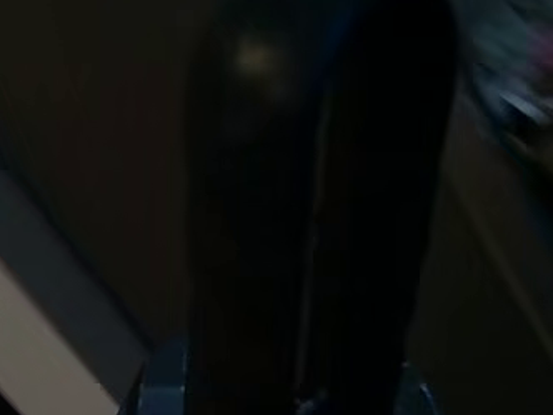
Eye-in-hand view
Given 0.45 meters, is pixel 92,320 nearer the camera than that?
no
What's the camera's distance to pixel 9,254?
around 0.917 meters
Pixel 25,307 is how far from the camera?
around 0.909 meters
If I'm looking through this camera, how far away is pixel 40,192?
around 0.987 meters
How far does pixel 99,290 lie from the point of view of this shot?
around 1.015 meters
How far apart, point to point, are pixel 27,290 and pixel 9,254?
around 0.058 meters
